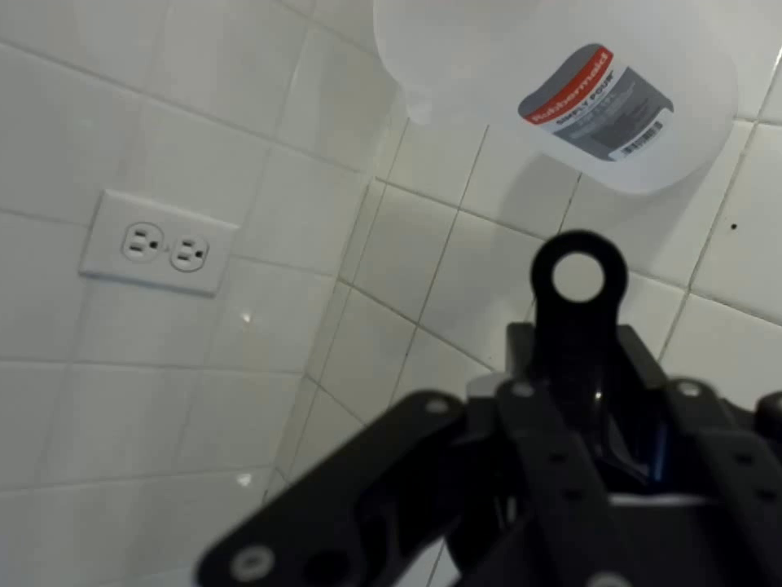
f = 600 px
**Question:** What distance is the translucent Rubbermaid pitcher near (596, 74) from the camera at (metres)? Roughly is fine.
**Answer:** 0.28

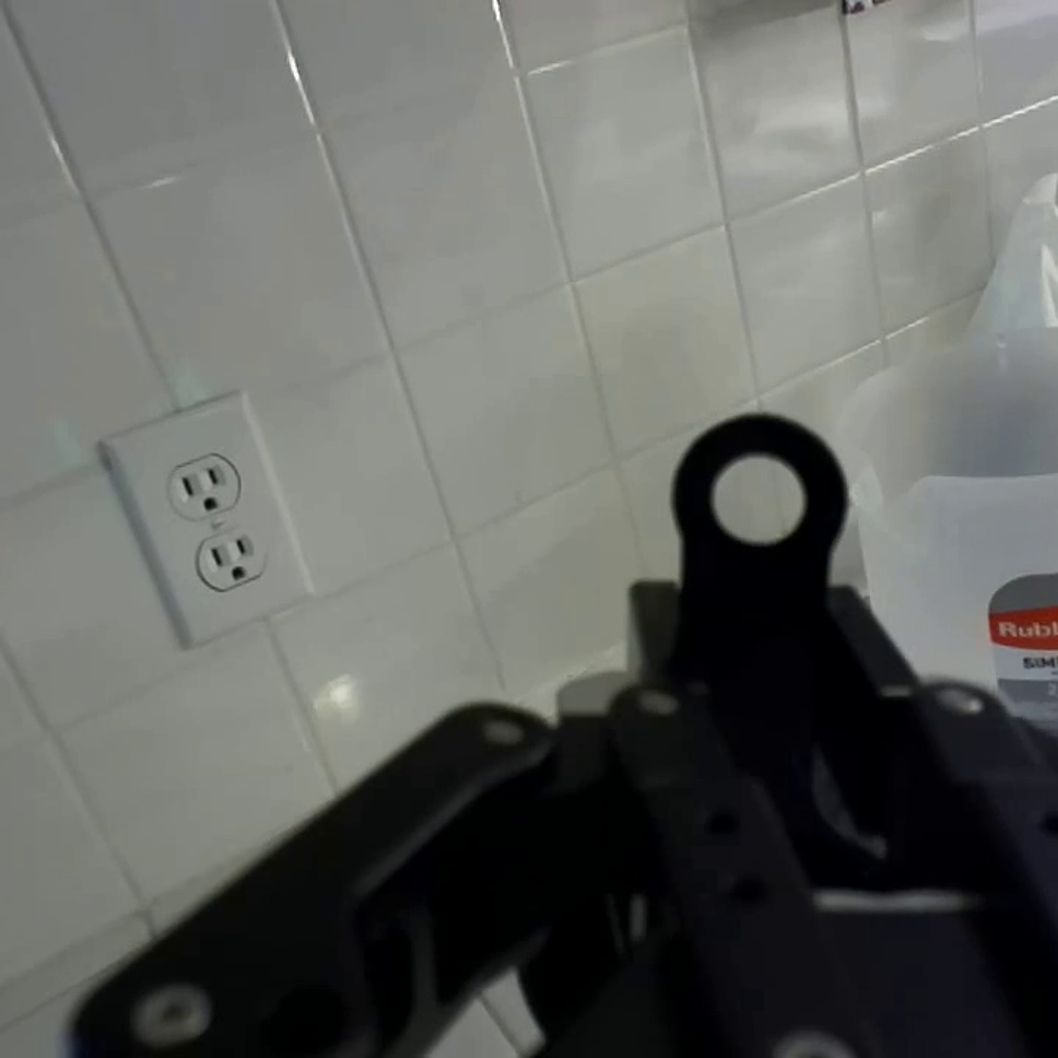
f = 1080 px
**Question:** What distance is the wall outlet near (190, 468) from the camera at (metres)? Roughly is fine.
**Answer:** 0.51

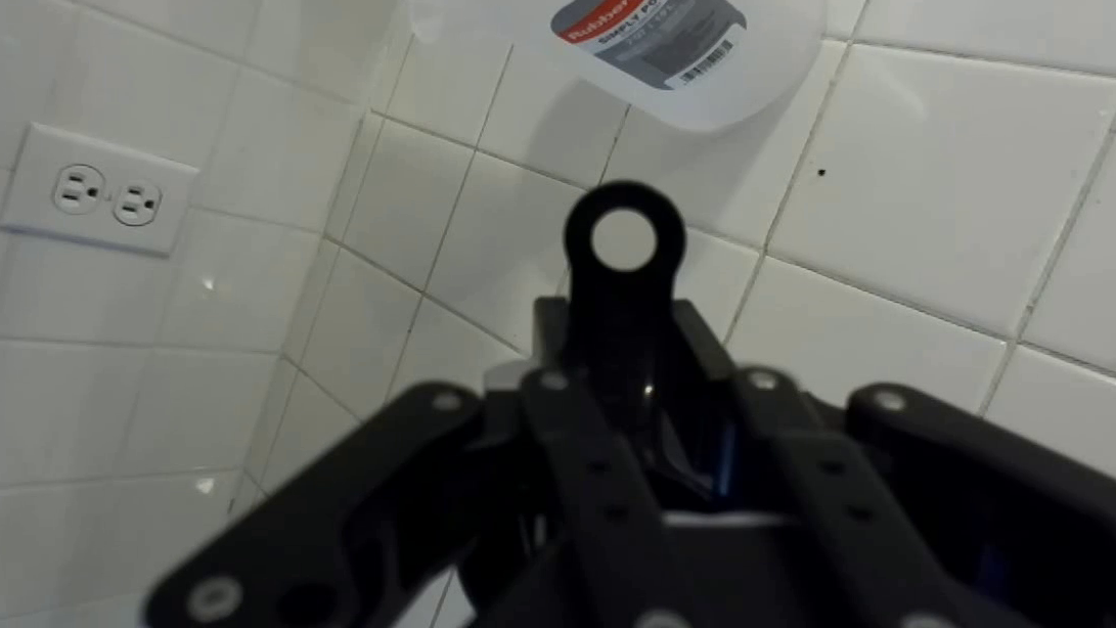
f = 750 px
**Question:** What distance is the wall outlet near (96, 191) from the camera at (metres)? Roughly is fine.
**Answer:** 0.50

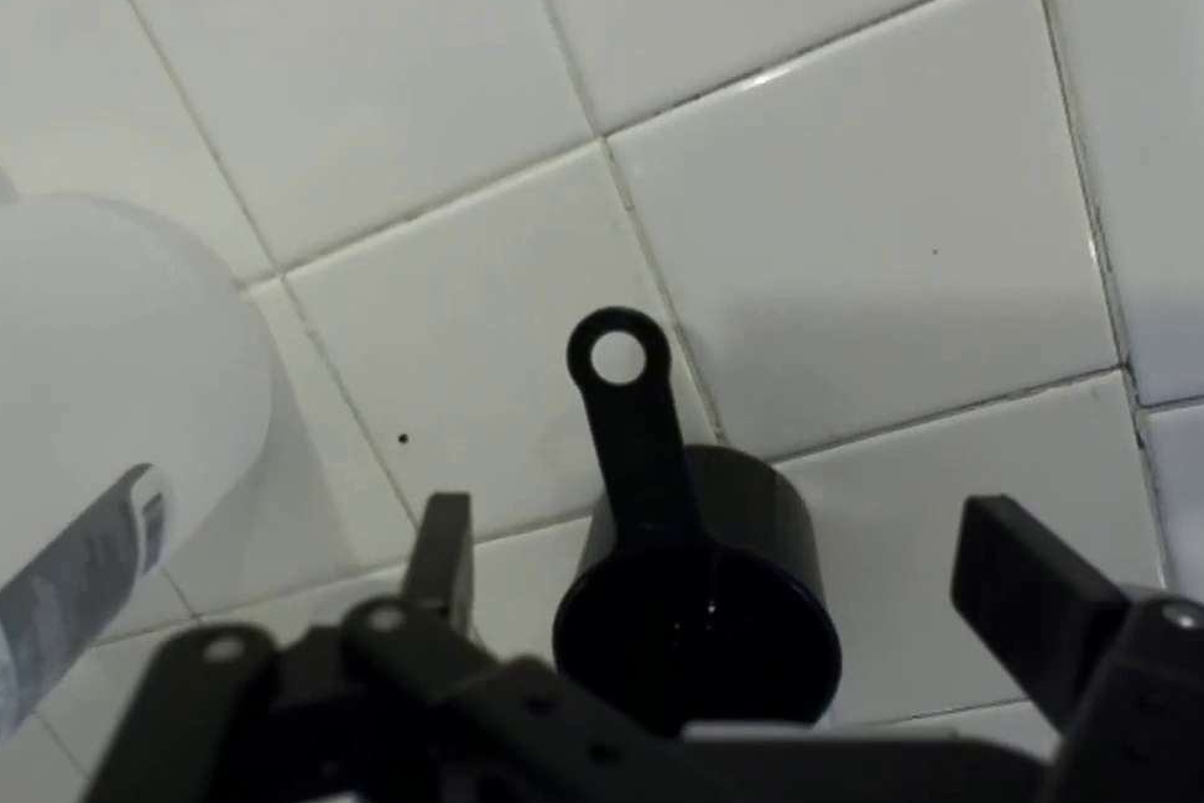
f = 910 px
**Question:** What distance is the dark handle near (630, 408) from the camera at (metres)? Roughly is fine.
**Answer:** 0.21

